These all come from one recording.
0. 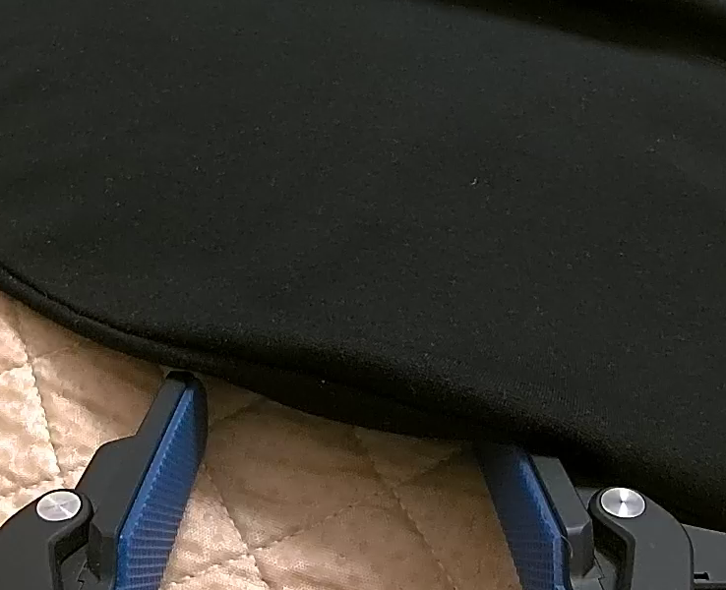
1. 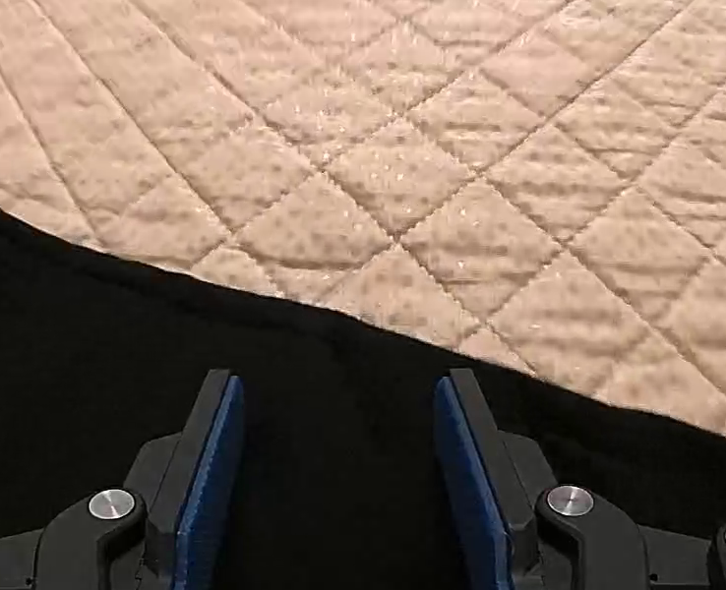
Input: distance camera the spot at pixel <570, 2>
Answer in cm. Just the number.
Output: 18.8
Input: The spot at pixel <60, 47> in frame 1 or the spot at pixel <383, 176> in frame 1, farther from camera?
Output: spot at pixel <60, 47> in frame 1
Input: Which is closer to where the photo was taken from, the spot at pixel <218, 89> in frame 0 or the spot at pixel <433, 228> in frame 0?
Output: spot at pixel <433, 228> in frame 0
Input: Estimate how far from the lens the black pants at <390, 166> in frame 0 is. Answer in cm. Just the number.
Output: 15.0
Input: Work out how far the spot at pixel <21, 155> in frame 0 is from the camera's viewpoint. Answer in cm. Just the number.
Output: 15.8
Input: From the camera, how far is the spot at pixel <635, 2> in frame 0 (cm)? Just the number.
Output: 19.3
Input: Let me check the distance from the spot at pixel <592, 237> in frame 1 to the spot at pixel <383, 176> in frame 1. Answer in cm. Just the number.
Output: 5.9
